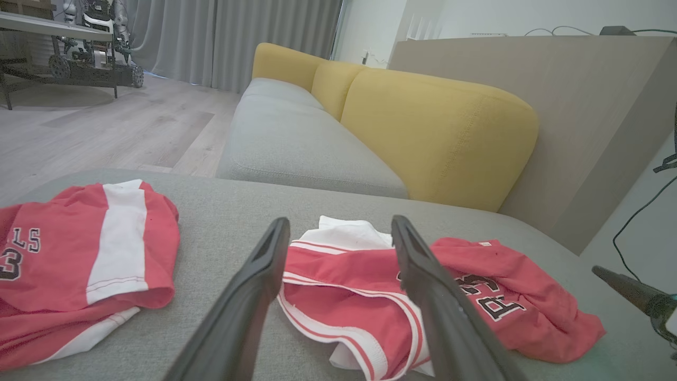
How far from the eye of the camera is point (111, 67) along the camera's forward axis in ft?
6.898

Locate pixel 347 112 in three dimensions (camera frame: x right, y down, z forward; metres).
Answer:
(0.052, -0.553, 1.591)

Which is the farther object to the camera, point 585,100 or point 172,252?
point 585,100

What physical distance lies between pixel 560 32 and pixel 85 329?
5.194ft

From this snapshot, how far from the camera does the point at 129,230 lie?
24.9 centimetres

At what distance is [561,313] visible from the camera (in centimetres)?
32.7

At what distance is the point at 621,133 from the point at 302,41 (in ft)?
11.432

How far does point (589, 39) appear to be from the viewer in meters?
0.671

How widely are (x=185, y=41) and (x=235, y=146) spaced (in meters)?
3.251

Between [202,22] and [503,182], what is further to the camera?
[202,22]

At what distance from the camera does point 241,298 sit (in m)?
0.068

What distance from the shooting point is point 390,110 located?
1079 mm

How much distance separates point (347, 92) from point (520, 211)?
1208 mm

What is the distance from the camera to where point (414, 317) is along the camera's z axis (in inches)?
7.50

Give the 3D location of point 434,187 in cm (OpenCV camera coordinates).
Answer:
(29.3, -4.5, 79.1)

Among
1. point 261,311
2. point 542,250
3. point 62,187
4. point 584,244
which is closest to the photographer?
point 261,311

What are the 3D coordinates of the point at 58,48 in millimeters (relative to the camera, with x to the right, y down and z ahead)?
(-2294, -1262, 1950)

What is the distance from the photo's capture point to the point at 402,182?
2.763ft

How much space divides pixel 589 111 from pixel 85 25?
3.167 meters

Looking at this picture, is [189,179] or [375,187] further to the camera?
[375,187]

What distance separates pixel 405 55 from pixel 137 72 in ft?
7.980

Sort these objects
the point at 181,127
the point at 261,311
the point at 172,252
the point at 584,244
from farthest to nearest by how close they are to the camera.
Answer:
1. the point at 181,127
2. the point at 584,244
3. the point at 172,252
4. the point at 261,311

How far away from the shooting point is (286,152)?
720mm
